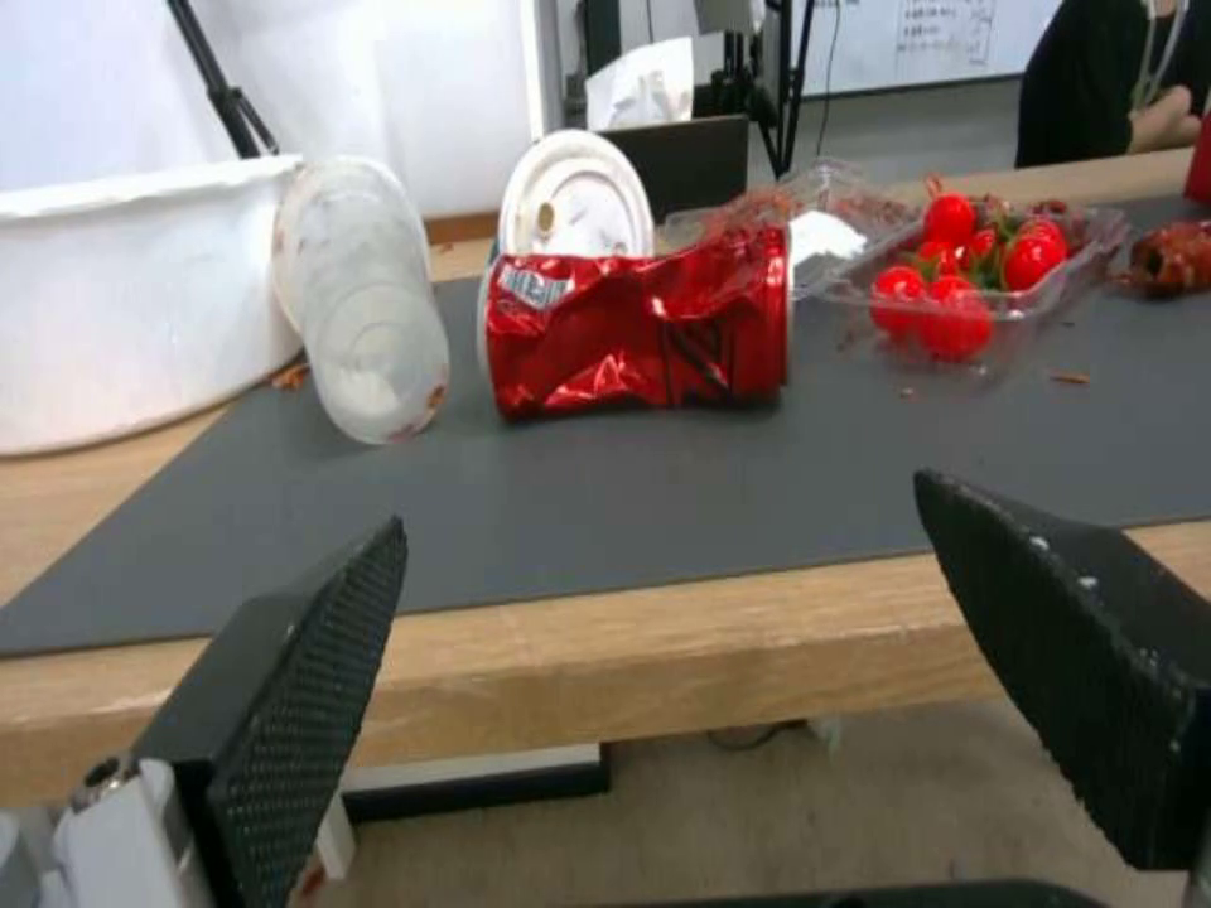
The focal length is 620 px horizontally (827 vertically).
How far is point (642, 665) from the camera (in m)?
0.163
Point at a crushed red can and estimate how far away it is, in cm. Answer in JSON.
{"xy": [679, 329], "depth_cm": 26.3}
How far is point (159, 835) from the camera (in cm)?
6.1
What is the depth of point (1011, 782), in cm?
102.8
